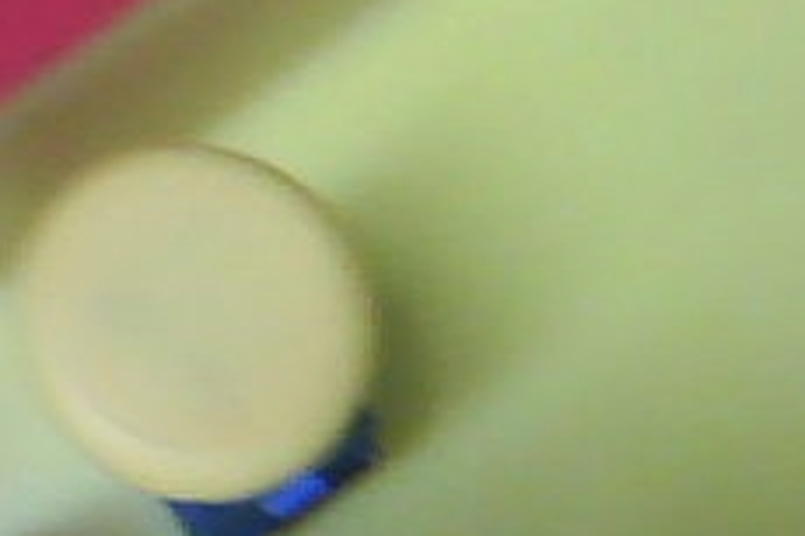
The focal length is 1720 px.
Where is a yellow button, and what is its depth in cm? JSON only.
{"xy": [194, 299], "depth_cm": 18.5}
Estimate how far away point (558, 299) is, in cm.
26.3
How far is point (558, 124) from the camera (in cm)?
26.8
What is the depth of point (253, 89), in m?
0.264
